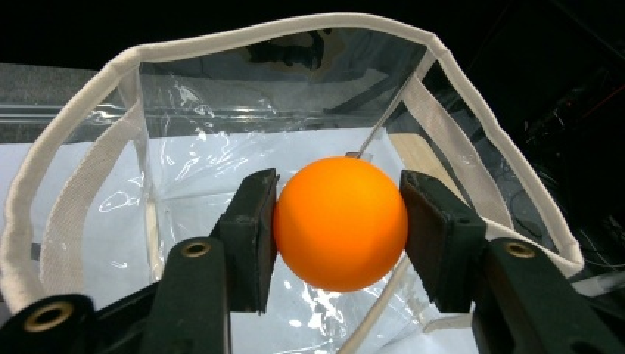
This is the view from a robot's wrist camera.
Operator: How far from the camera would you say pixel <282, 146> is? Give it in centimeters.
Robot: ~41.9 centimeters.
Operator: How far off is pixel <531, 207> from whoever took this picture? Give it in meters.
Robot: ~0.208 meters.
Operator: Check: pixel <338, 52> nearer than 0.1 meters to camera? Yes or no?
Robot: No.
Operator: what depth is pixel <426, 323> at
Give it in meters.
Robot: ~0.335 meters.
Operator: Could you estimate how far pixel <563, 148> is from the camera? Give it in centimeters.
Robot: ~162.4 centimeters.
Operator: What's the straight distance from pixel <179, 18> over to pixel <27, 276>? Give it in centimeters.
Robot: ~106.3 centimeters.
